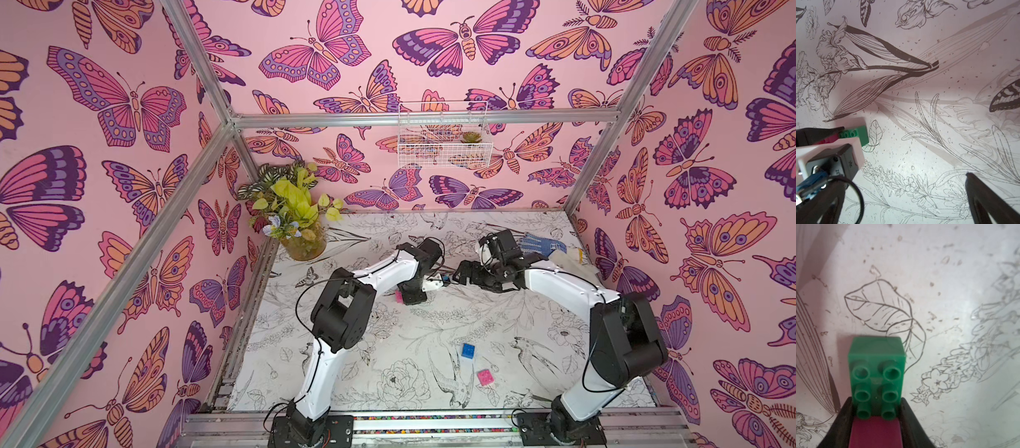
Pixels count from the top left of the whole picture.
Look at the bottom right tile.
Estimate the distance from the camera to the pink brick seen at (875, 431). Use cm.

About 8.0 centimeters.

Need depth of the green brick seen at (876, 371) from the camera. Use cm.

About 7.3 centimeters.

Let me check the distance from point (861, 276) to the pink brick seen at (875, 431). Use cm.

About 9.0 centimeters.

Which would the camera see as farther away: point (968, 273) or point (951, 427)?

Point (951, 427).

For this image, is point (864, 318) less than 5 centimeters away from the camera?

No.

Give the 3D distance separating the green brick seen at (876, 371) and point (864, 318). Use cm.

About 3.2 centimeters.

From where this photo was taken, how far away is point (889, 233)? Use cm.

About 6.0 centimeters.

